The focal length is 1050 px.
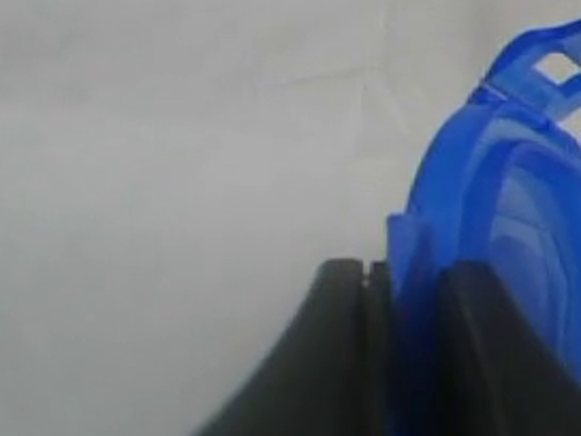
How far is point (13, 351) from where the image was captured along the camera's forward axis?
54.6cm

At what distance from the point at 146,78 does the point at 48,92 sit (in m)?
0.048

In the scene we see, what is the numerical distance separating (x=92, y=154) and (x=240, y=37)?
0.095 m

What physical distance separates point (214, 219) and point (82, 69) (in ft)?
0.332

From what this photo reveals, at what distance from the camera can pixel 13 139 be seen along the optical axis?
547mm

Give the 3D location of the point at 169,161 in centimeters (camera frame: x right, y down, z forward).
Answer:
(-6.1, -2.9, 54.6)

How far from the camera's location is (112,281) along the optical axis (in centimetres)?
54.6

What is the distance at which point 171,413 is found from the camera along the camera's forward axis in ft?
1.788

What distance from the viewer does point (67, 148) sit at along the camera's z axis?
0.547 metres

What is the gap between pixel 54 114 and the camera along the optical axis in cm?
54.7

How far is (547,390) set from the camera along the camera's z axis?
9.2cm

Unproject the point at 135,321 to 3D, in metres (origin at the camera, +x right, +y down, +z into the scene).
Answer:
(-0.076, 0.050, 0.546)

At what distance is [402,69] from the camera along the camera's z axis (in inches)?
21.46

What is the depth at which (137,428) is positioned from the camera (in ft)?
1.789

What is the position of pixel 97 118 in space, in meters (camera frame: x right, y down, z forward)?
(-0.097, -0.051, 0.547)
